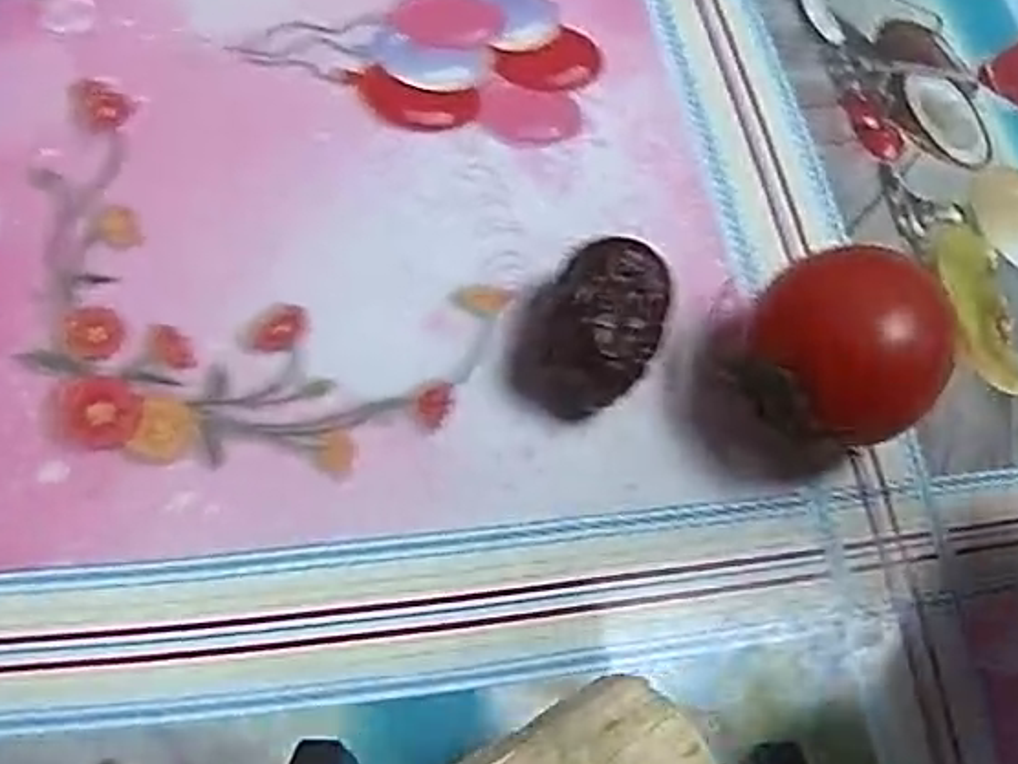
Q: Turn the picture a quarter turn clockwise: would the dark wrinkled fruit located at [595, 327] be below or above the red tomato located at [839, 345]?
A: Above
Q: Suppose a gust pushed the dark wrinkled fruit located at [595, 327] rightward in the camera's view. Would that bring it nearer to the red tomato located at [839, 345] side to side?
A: Yes
